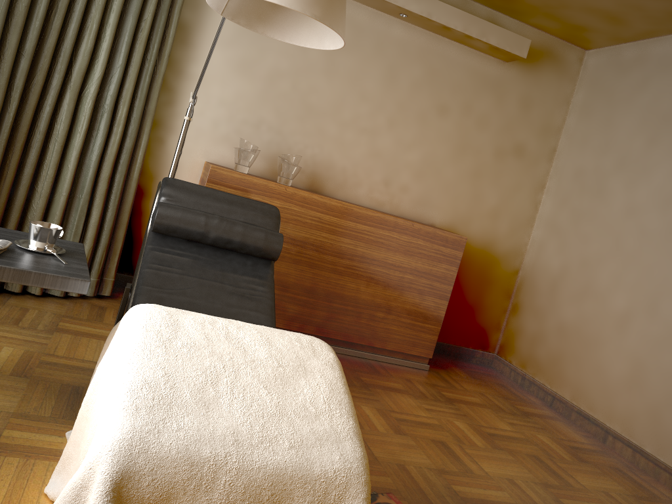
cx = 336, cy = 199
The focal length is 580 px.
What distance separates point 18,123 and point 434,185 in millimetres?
2592

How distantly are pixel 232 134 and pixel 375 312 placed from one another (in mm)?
1415

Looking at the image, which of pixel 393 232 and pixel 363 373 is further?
pixel 393 232

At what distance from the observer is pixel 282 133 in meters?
3.73

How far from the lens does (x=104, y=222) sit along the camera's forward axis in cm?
316

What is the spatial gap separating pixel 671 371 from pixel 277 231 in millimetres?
2185

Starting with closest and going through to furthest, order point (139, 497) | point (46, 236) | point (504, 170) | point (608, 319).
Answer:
point (139, 497), point (46, 236), point (608, 319), point (504, 170)

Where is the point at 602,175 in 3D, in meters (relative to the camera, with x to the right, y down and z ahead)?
(1.77, -0.16, 3.86)

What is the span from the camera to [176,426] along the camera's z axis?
1.24 metres

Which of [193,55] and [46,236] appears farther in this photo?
[193,55]

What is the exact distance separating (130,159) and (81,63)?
0.57m

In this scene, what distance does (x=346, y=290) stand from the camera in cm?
350

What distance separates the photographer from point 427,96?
3997mm

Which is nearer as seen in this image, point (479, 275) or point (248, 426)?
point (248, 426)

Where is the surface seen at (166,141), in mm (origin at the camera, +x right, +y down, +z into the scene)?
(-1031, -355, 3523)

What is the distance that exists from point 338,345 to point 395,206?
104cm

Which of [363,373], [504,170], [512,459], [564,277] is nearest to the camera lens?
[512,459]

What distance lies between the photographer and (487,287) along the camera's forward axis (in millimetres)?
4304

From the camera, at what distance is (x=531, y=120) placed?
14.0 ft

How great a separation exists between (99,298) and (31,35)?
1448 millimetres

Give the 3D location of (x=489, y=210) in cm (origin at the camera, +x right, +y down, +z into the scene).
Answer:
(112, 8, 424)

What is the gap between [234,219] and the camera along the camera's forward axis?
2642 mm

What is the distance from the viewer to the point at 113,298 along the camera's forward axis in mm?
3323
